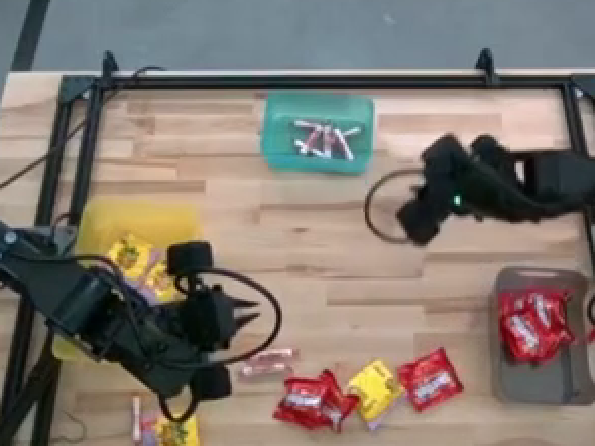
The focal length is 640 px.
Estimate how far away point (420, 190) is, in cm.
89.1
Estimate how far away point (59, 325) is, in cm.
65.1
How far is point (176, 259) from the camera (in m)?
0.803
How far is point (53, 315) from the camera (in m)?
0.653
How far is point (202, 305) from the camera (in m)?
0.725
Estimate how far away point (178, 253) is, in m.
0.799
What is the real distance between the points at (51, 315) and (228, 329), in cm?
18.8
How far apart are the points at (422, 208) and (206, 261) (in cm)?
29.0
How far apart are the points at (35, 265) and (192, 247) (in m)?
0.183
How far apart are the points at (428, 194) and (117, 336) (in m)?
0.447
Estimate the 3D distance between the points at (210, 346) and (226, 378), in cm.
4.2
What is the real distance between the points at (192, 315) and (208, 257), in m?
0.081
